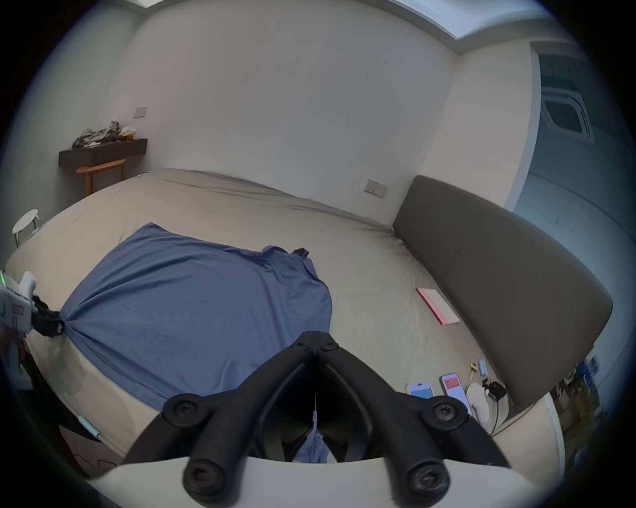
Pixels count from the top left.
From the camera's point of view, which is nearer: the point at (453, 146) or the point at (181, 329)?
A: the point at (453, 146) B: the point at (181, 329)

B

Which is nearer to the camera, would you say: the point at (415, 389) or the point at (391, 232)?
A: the point at (391, 232) B: the point at (415, 389)

B

Is the point at (292, 107) nearer the camera than the point at (458, 167), or is it the reverse?
A: the point at (458, 167) B: the point at (292, 107)

A

Give me the depth of the point at (462, 368).
A: 119.0cm B: 202.7cm C: 41.0cm D: 69.9cm

C

Report the point-to-point distance between the point at (462, 368) and the point at (453, 146).
A: 61.6cm B: 129.8cm

B

What's the distance between the point at (391, 232) and the point at (458, 167)?
A: 43.4cm B: 69.3cm C: 110.5cm D: 27.2cm

B

